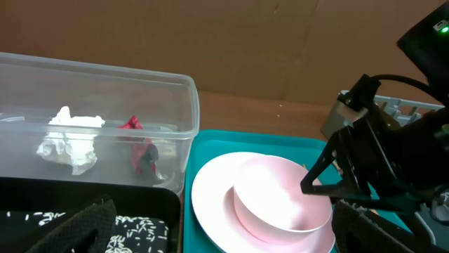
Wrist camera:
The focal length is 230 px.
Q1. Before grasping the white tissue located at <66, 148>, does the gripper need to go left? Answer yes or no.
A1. yes

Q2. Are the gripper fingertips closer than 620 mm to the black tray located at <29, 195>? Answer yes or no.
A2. yes

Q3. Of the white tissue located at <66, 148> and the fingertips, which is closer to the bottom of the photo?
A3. the fingertips

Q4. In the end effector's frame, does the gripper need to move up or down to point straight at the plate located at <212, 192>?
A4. down

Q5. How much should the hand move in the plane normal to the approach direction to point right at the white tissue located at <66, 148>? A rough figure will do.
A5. left: 7 in, then down: 2 in

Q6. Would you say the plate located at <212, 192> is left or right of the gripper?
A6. left

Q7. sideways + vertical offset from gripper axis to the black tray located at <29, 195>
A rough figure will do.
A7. left: 8 in, then down: 4 in

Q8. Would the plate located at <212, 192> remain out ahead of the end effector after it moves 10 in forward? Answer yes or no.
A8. no

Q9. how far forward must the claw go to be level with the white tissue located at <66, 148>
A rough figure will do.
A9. 5 in

